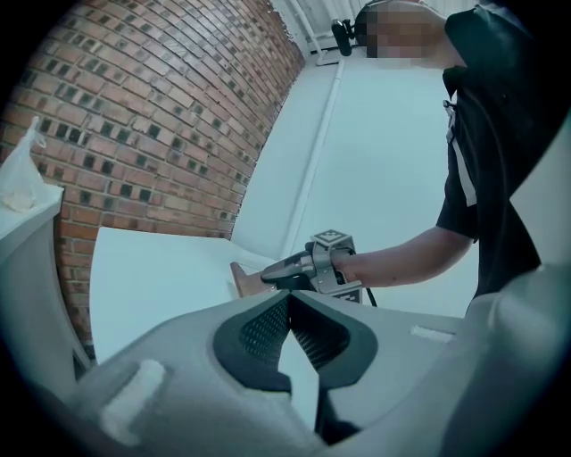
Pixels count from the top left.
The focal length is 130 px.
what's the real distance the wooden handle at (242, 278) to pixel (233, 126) 72.9 cm
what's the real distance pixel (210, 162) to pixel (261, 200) 32.9 cm
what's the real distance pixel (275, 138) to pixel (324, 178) 45.4 cm
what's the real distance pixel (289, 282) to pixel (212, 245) 46.1 cm
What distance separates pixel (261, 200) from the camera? 73.6 cm
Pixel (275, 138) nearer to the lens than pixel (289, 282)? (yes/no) no
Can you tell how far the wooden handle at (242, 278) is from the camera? 25.9 cm
